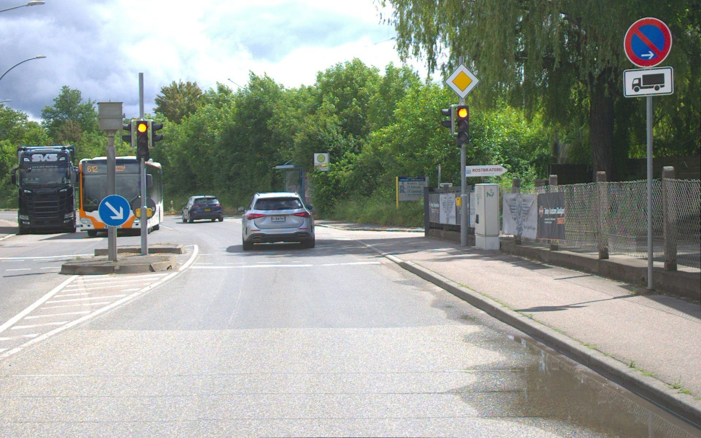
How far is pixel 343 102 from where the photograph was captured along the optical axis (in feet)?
224

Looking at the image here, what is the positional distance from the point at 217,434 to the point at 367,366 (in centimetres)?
319

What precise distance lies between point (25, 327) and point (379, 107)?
53388mm

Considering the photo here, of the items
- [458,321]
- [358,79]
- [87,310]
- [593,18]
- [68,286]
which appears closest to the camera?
[458,321]

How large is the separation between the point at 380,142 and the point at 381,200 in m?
4.60

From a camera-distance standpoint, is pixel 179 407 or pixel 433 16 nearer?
pixel 179 407

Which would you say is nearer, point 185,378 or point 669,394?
point 669,394

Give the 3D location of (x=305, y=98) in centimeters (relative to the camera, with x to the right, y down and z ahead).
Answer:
(-262, -700, 7587)

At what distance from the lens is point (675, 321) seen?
41.5ft

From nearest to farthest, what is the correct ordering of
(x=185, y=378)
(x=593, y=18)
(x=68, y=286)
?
1. (x=185, y=378)
2. (x=68, y=286)
3. (x=593, y=18)

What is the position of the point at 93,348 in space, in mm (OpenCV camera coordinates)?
(-2427, 1266, 11928)

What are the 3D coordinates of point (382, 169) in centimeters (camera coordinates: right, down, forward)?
(172, -230, 6345)

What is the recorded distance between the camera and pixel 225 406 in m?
8.75

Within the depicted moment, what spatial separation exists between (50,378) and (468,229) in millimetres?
21138

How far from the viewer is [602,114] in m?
39.0

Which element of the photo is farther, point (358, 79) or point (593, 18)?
point (358, 79)

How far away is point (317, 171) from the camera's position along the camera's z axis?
6620 centimetres

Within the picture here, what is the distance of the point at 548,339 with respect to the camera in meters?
12.2

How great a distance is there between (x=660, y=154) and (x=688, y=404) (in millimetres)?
33319

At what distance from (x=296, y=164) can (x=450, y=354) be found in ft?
198

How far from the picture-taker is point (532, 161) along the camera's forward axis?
5638 cm

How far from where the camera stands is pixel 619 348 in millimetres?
10958

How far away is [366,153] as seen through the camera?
66.1m
